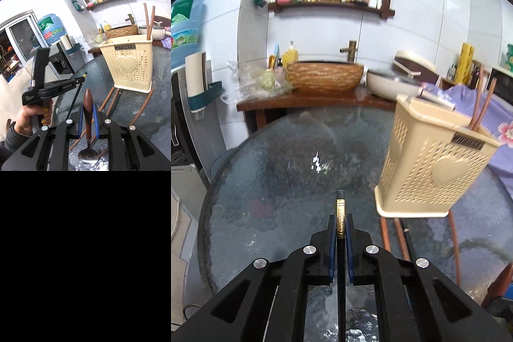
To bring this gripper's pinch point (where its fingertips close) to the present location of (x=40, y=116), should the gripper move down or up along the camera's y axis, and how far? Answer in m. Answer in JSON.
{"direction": "down", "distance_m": 0.036}

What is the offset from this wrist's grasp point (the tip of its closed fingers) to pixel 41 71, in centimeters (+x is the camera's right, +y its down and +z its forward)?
(-8.6, -6.1, 0.4)

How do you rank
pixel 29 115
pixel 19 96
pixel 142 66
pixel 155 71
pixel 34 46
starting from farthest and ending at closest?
pixel 34 46 > pixel 19 96 > pixel 155 71 > pixel 142 66 > pixel 29 115

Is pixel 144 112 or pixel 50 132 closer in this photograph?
pixel 50 132

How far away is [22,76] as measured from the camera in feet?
2.532

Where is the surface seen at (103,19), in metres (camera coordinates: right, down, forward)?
(0.246, -0.936, 0.848)

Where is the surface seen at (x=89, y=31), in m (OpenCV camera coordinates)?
(0.044, -0.698, 0.871)

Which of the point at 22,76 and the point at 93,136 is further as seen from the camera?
the point at 22,76

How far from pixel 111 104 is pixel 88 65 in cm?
36.8

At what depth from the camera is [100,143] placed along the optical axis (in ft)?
0.512

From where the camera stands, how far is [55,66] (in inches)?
41.21

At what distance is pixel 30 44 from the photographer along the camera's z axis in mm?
860

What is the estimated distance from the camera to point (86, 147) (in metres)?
0.162

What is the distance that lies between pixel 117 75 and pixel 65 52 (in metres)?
0.756

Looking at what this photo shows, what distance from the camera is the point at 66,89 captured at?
15.7 centimetres

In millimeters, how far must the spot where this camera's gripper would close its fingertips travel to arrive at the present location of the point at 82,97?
189

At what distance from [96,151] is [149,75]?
0.226m

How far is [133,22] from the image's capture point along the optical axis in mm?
619

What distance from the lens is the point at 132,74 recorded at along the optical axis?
0.189 m

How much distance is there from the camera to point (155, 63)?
256 mm

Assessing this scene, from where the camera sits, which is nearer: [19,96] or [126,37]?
[126,37]

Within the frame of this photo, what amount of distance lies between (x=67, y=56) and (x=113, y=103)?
0.794 meters

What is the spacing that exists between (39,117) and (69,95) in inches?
8.65

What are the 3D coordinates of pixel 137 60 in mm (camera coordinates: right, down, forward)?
(119, -58, 153)

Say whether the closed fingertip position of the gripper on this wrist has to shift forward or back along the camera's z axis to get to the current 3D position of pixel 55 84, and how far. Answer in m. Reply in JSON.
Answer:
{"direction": "forward", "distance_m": 0.020}

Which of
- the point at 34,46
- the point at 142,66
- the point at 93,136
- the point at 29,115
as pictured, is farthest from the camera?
the point at 34,46

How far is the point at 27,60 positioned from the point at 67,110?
3.259 ft
